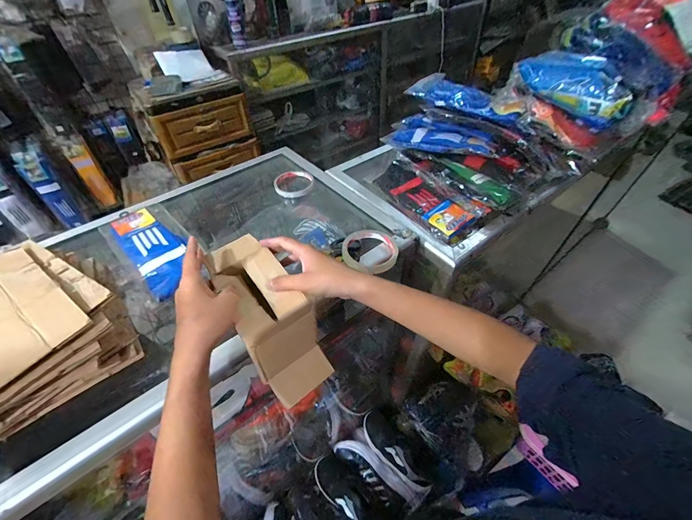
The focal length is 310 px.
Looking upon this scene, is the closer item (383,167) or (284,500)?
(383,167)

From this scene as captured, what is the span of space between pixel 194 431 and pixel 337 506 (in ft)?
2.76

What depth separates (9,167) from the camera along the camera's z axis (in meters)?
1.38

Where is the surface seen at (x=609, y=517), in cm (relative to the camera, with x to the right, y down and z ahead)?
(65.7, 64.0, 78.1)

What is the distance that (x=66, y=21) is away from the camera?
4.083 feet

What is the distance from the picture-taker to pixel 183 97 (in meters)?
1.33

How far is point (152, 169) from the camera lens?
155.4 centimetres

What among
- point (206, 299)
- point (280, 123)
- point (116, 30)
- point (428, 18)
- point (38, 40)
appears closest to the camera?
point (206, 299)

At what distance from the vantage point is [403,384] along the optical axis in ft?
3.48

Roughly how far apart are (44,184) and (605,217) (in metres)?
3.27

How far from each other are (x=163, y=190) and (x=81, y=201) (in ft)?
1.50

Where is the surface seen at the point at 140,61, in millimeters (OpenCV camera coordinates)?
(-963, -930, 1468)

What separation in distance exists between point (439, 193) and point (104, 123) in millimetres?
1666

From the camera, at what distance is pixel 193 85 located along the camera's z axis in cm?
140.3

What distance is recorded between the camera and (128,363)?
0.40m

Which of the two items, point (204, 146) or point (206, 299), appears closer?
point (206, 299)

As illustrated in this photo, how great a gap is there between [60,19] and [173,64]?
39.5 centimetres

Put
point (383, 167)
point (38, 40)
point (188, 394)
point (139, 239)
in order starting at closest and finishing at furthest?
point (188, 394) → point (139, 239) → point (383, 167) → point (38, 40)

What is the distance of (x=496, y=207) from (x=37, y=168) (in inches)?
71.35

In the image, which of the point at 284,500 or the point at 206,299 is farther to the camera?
the point at 284,500

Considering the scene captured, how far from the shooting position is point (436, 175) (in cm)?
66.1

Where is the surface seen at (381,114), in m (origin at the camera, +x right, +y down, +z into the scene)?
(0.253, -1.035, 2.239)

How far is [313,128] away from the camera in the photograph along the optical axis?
2018mm
